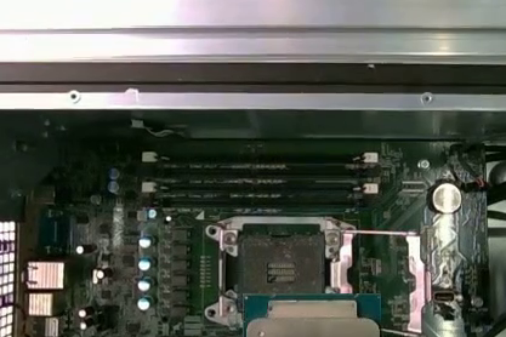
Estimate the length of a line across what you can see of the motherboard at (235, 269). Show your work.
Real size ≈ 30.2 cm
Opposite edges: (28, 269), (487, 269)
Size in the image = 487 - 28 = 459 px
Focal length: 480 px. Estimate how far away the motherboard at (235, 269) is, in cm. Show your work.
Depth = focal length × real size / size in the image = 480 × 30.2 / 459 = 31.6 cm
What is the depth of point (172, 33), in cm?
36.4
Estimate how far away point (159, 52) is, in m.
0.363
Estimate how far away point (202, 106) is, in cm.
18.7
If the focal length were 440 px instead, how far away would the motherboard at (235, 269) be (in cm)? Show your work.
Depth = focal length × real size / size in the image = 440 × 30.2 / 459 = 28.9 cm
